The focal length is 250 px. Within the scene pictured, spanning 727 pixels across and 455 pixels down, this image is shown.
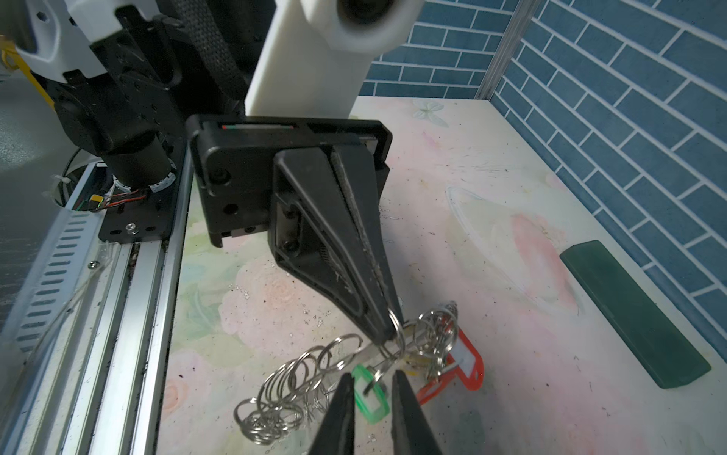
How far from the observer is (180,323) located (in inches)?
10.74

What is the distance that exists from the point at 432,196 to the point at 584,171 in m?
0.367

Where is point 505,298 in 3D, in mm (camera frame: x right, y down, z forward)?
(193, 80, 364)

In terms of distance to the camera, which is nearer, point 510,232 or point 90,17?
point 90,17

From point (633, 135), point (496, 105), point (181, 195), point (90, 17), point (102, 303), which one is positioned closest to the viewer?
point (90, 17)

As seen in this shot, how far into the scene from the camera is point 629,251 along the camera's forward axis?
48.9cm

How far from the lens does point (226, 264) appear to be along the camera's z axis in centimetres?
31.7

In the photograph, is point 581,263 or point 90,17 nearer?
point 90,17

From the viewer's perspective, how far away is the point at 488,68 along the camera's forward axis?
715 millimetres

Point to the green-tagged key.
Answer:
(369, 395)

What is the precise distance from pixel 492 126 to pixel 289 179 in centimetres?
68.2

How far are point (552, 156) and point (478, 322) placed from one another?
0.492m

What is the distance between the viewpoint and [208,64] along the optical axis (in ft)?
0.405

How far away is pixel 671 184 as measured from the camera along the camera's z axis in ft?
1.402

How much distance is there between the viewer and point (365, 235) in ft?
0.324

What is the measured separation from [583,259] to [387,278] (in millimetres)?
448

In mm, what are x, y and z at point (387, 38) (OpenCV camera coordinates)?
(5, -54, 75)

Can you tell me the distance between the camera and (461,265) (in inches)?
15.00

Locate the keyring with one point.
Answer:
(292, 380)
